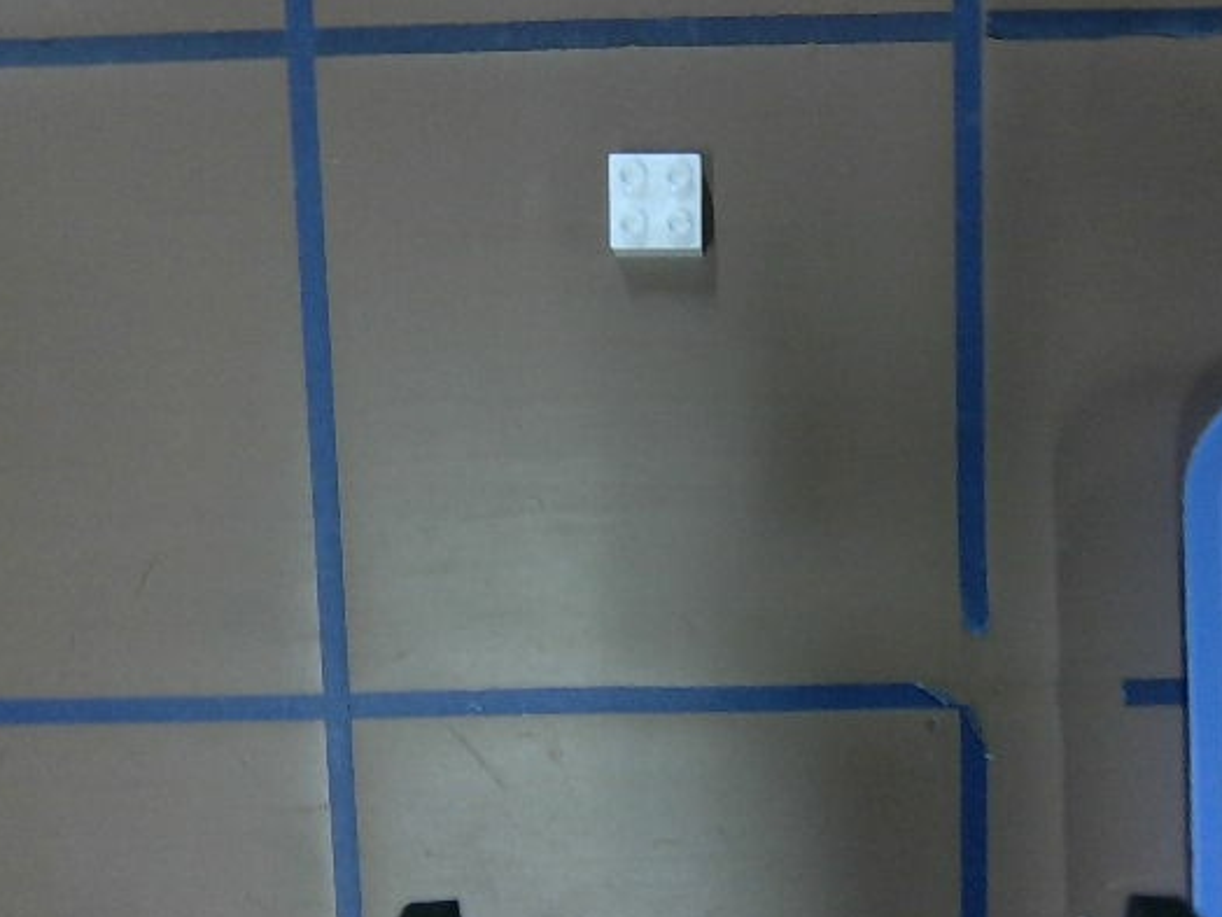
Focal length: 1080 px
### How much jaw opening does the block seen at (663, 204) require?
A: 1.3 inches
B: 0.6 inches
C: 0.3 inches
A

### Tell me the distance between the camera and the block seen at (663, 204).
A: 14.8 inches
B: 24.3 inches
A

